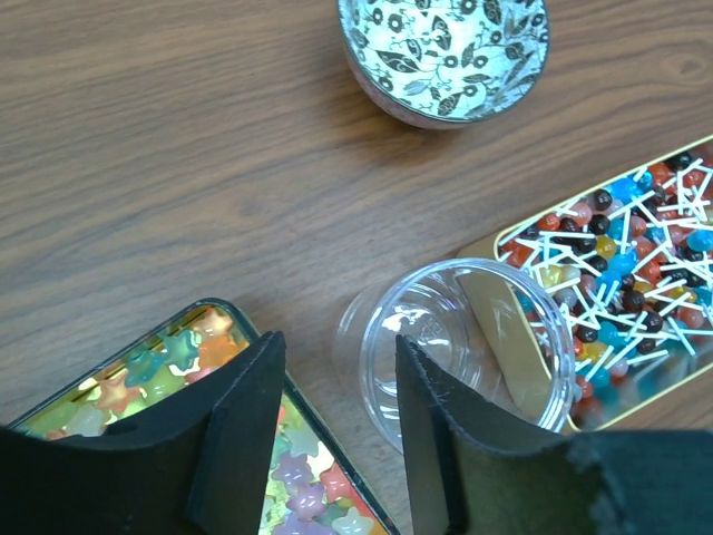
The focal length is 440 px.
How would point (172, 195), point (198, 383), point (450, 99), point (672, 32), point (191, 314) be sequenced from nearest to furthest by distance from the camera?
1. point (198, 383)
2. point (191, 314)
3. point (172, 195)
4. point (450, 99)
5. point (672, 32)

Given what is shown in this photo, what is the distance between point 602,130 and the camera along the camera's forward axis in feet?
0.999

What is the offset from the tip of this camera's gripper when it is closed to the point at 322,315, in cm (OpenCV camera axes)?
(-1.6, 0.2, 10.4)

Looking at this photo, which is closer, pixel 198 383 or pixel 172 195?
pixel 198 383

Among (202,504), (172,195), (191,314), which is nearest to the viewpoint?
(202,504)

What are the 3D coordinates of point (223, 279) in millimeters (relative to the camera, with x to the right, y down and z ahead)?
(-79, 5, 244)

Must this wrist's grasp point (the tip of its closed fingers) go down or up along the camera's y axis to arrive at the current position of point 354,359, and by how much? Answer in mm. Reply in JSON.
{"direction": "down", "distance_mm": 27}

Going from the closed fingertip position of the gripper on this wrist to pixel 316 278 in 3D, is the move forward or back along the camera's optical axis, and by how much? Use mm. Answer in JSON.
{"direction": "forward", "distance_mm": 106}

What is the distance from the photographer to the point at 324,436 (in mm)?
224

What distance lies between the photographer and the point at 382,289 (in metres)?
0.261

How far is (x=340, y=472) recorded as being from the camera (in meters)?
0.233

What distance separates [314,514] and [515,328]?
0.146 meters

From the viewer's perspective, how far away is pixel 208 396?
0.293 ft

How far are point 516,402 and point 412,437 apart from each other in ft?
0.641

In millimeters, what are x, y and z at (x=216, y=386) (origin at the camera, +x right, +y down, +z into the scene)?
(-32, 25, 95)

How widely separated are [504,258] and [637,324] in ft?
0.320

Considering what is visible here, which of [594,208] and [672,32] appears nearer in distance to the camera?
[594,208]

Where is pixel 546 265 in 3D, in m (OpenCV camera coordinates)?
(0.110, -0.003, 0.261)

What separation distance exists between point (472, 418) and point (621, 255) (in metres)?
0.246

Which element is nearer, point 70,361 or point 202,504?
point 202,504

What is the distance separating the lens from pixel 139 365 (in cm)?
21.8

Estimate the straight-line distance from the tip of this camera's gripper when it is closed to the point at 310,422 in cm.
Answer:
9.3

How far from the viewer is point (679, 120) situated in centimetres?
31.8

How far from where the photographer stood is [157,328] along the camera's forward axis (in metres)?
0.190

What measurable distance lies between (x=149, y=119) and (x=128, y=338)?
124 mm

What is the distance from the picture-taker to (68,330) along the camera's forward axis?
0.743 ft

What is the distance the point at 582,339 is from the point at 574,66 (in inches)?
7.59
